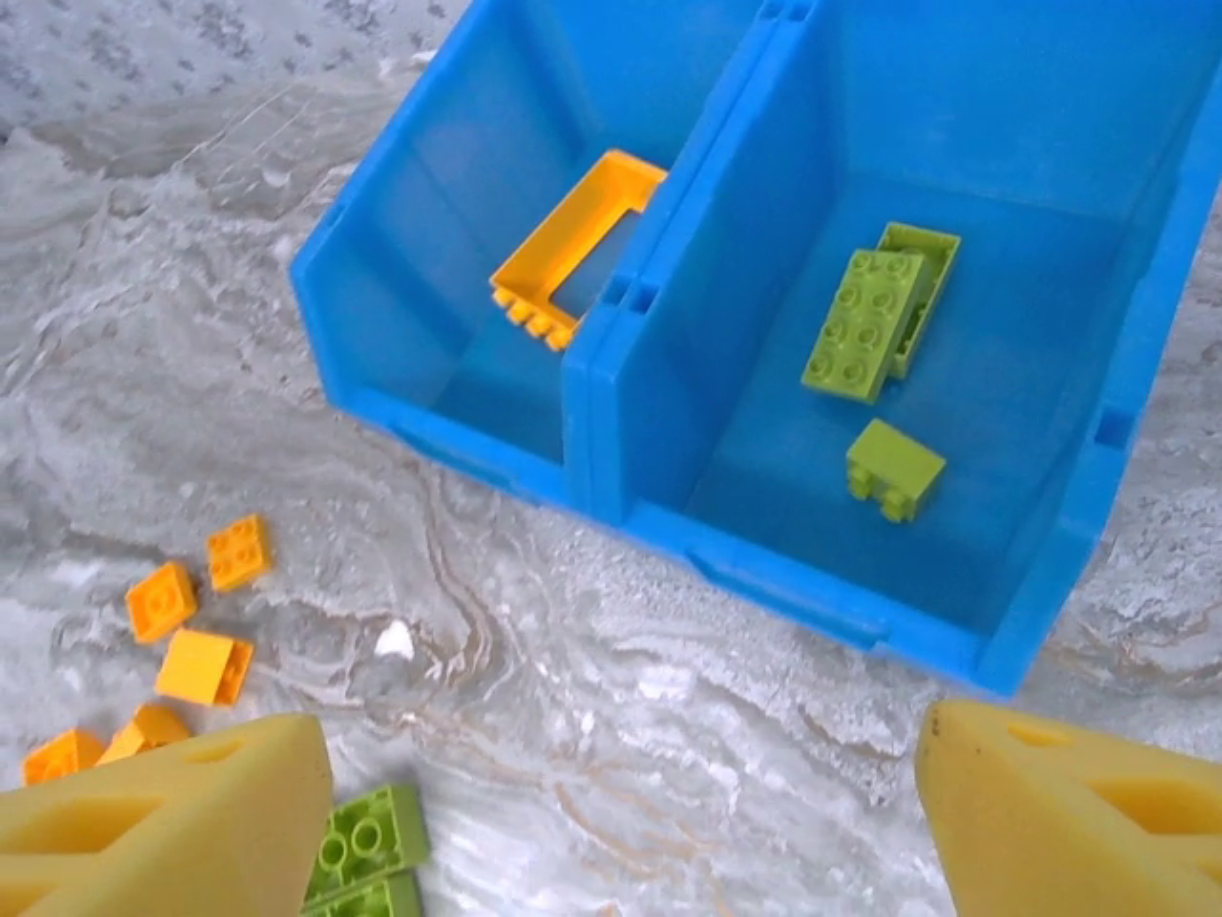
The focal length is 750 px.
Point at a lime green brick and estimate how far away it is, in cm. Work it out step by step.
Position in the image: (892, 469)
Edge pixels: (850, 448), (928, 496)
Apparent span = sqrt((928 - 850)^2 + (496 - 448)^2) = 92 px
True span: about 3.3 cm
Distance = focal length * true span / apparent span = 750 * 3.3 / 92 = 26.9 cm
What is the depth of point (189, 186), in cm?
55.4
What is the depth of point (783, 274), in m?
0.34
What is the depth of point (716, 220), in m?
0.27
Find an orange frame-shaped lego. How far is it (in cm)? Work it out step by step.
Position in the image: (621, 182)
Edge pixels: (521, 326), (621, 153)
Apparent span = sqrt((621 - 521)^2 + (326 - 153)^2) = 200 px
True span: about 10.4 cm
Distance = focal length * true span / apparent span = 750 * 10.4 / 200 = 39.0 cm
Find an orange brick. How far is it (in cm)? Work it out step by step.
Position in the image: (205, 667)
Edge pixels: (166, 658), (244, 678)
Apparent span = sqrt((244 - 166)^2 + (678 - 658)^2) = 81 px
True span: about 4.1 cm
Distance = focal length * true span / apparent span = 750 * 4.1 / 81 = 38.0 cm
